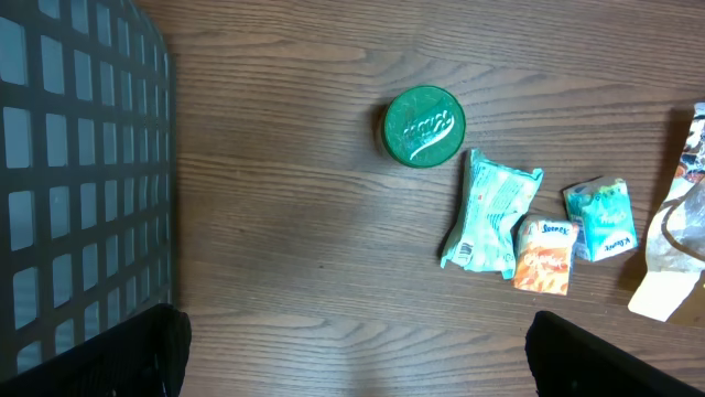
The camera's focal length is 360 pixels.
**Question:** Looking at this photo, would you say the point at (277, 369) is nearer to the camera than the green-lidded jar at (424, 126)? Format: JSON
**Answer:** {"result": false}

